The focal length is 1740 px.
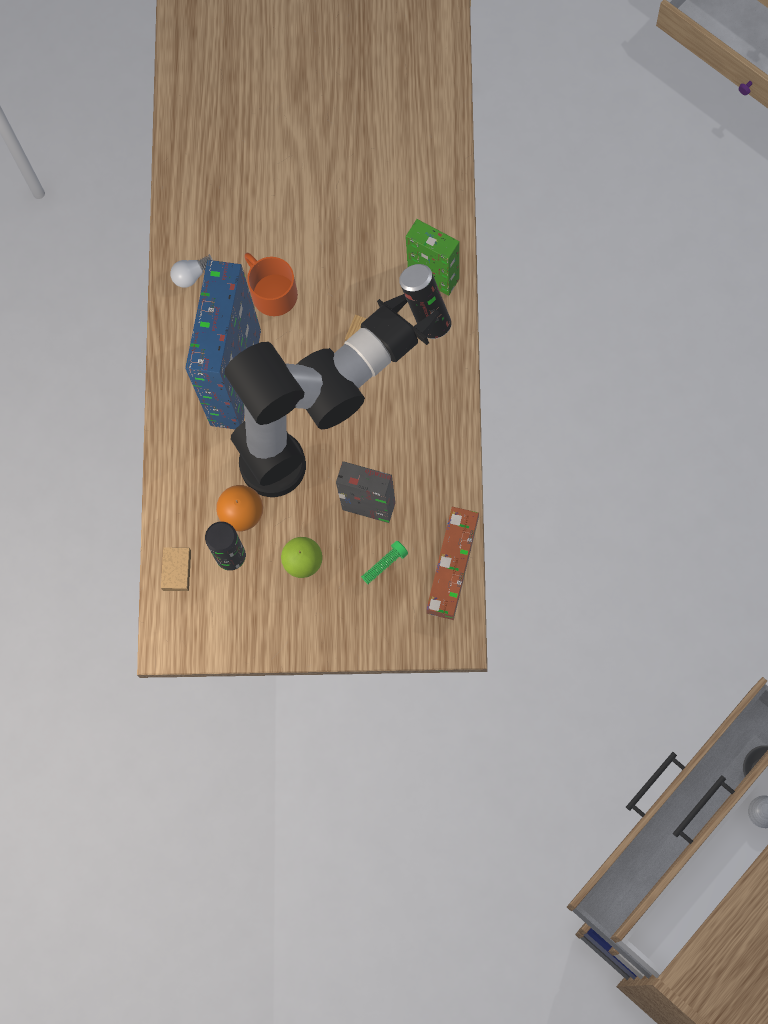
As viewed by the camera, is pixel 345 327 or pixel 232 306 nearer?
pixel 232 306

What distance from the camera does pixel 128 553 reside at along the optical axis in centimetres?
383.7

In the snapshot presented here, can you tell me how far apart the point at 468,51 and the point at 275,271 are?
56.5cm

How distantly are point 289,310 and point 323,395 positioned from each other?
1.520 feet

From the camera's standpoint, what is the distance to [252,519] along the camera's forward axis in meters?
2.95

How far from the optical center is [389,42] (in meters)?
3.24

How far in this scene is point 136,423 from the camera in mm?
3918

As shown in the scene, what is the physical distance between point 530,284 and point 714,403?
49.8cm

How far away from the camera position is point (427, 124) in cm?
319.4

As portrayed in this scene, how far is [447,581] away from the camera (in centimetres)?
292.4

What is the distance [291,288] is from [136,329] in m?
1.02

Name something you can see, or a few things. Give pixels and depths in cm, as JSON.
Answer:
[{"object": "mug", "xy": [271, 285], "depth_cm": 311.6}]

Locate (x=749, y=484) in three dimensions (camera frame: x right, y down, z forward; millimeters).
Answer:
(804, -60, 3821)

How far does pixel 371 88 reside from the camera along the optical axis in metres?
3.22

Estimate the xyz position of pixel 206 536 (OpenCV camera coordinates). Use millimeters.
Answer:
(-292, 40, 2862)

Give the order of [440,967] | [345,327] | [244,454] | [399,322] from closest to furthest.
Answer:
[399,322] < [244,454] < [345,327] < [440,967]

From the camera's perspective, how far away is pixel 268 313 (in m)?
3.10

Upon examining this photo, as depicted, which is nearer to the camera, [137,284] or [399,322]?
[399,322]
